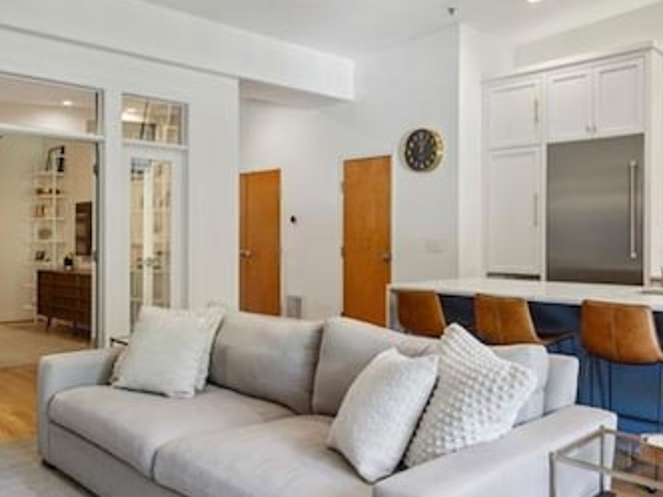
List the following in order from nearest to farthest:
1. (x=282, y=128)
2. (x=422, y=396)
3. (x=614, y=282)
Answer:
1. (x=422, y=396)
2. (x=614, y=282)
3. (x=282, y=128)

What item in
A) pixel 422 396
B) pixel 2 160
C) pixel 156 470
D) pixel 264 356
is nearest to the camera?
pixel 422 396

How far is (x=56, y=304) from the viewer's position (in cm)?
839

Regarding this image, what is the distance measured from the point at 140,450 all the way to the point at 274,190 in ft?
18.2

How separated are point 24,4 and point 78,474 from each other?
3478mm

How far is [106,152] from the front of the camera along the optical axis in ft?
17.6

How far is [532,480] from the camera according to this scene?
68.3 inches

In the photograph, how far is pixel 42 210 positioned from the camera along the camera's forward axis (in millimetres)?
9378

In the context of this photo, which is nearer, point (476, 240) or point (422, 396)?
point (422, 396)

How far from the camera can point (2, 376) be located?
566 centimetres

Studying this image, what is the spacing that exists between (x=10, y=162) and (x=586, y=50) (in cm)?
761

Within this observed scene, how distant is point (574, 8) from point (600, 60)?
67cm

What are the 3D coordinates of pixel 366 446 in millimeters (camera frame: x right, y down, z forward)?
(113, 612, 1945)

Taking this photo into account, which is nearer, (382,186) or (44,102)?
(44,102)

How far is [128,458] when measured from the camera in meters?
2.51

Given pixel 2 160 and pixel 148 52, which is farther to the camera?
pixel 2 160

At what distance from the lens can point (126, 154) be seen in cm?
550

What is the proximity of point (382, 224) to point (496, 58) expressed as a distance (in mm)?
1999

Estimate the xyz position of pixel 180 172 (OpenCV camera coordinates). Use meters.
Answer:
(-1.35, -0.68, 5.87)

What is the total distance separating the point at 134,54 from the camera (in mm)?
5369

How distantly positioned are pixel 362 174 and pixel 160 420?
448 centimetres

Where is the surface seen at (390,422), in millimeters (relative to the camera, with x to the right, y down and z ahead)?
(188, 542, 1954)

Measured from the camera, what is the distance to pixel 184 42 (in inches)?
221
